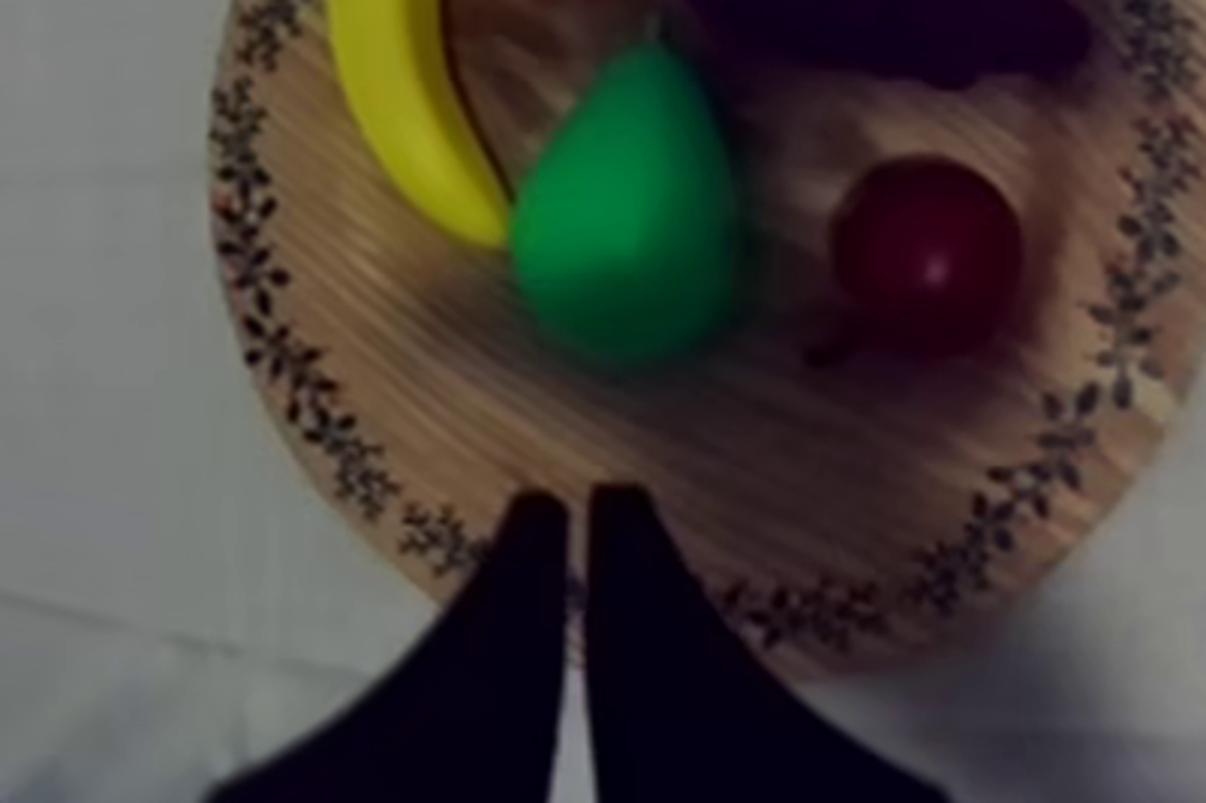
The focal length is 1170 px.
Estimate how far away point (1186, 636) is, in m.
0.29
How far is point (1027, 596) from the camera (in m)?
0.30
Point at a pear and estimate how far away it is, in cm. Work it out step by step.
Position in the image: (624, 224)
Edge pixels: (583, 99), (669, 356)
Span in the image = sqrt((669 - 583)**2 + (356 - 99)**2) = 271 px
True span ~ 6.7 cm
Depth = focal length * true span / span in the image = 1170 * 6.7 / 271 = 28.9 cm
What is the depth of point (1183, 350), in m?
0.28
